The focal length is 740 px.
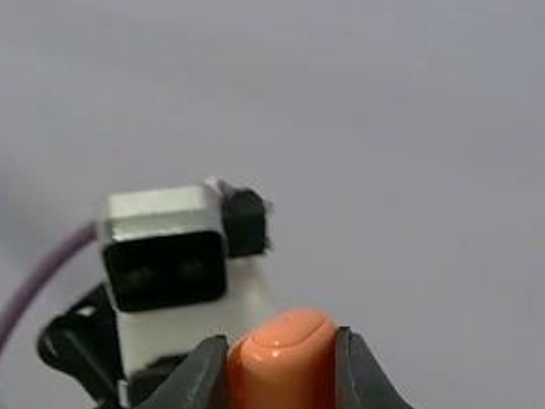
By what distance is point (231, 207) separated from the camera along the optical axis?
0.261 meters

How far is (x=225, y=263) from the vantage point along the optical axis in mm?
263

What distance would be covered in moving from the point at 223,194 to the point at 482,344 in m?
0.474

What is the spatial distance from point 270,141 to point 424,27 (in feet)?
0.534

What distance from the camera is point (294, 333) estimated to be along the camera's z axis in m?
0.131

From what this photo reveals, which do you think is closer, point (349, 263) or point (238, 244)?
point (238, 244)

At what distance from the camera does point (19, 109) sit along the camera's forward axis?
0.685 m

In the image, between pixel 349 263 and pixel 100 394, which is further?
pixel 349 263

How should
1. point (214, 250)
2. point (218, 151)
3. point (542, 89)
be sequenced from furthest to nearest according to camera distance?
point (218, 151)
point (542, 89)
point (214, 250)

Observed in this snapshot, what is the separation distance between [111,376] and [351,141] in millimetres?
374

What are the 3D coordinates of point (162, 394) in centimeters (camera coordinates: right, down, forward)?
(-1.6, 2.8, 10.9)

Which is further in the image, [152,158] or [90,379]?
[152,158]

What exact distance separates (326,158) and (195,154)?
0.384 feet

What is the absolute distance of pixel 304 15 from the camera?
63.6 cm

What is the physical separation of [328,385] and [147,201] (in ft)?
0.471

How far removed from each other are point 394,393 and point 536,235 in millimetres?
578

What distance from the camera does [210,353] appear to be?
0.131m

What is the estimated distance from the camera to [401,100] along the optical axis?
640 millimetres

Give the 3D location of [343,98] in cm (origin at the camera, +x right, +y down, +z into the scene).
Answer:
(6.2, -9.0, 64.5)

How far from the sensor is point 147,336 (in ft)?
0.880

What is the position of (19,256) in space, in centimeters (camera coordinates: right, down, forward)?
(-24.1, 5.0, 71.6)

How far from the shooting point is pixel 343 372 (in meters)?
0.120

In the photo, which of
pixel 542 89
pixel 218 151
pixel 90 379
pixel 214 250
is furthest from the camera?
pixel 218 151
